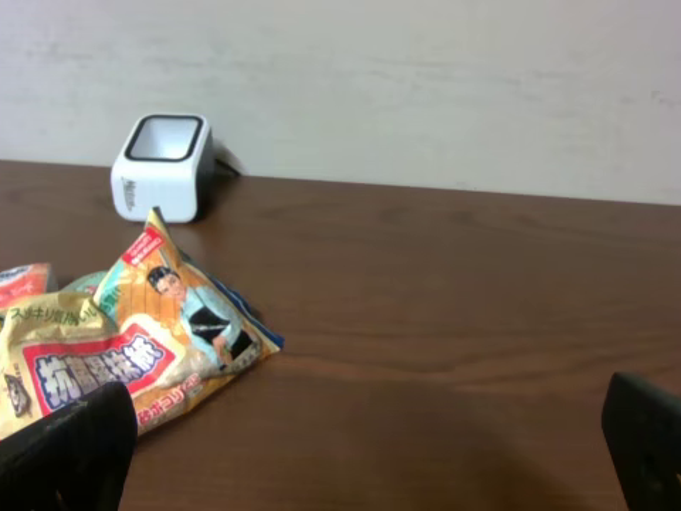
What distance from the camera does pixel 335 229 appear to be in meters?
0.492

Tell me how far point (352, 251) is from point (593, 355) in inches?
9.00

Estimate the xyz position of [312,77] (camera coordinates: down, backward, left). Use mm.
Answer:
(-209, -540, 32)

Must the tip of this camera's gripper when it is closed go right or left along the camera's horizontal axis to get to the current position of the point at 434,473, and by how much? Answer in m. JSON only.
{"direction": "right", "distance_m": 0.049}

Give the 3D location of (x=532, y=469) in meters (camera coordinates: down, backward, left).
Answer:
(0.121, -0.256, -0.109)

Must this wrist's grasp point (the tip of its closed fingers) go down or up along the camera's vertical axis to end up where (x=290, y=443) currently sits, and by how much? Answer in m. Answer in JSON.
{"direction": "down", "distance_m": 0.076}

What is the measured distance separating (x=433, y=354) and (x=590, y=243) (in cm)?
25.9

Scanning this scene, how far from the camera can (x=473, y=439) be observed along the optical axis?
27.3 centimetres

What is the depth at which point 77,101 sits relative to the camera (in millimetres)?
588

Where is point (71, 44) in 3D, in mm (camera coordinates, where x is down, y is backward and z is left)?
(-250, -554, 318)

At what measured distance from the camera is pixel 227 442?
272mm

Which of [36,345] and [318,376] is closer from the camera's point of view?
[36,345]

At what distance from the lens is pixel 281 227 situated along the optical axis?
1.619 ft

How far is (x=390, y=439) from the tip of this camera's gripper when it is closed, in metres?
0.196

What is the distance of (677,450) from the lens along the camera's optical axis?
0.072 meters

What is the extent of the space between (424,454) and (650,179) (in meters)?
0.492

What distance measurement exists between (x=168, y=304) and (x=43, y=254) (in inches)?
9.12

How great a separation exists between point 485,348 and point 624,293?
16.3cm

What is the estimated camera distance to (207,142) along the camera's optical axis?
52.3 centimetres

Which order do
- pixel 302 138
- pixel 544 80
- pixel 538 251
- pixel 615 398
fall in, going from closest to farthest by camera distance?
pixel 615 398
pixel 538 251
pixel 544 80
pixel 302 138

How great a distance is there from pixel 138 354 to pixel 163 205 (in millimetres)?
242

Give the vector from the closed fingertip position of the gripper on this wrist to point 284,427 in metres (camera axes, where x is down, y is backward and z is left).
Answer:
(0.070, -0.185, 0.038)

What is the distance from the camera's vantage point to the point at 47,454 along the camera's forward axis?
2.79 inches

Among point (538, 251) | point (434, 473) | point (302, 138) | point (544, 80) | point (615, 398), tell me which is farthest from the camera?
point (302, 138)

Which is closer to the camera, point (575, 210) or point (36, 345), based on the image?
point (36, 345)

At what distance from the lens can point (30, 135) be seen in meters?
0.620

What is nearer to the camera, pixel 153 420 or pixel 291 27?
pixel 153 420
